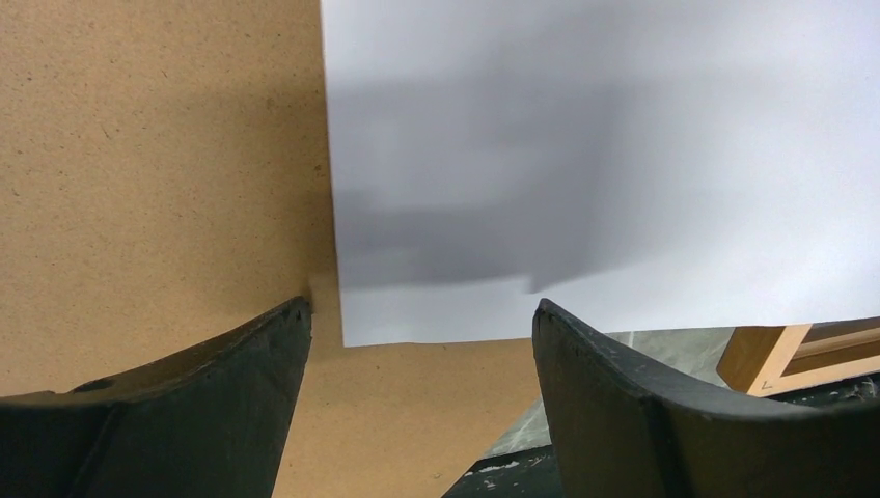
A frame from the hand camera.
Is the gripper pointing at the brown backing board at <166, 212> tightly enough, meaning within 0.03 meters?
no
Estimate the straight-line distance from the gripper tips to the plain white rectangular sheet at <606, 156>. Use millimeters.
75 millimeters.
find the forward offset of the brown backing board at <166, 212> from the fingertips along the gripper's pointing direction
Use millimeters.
About 5 millimeters, forward only.
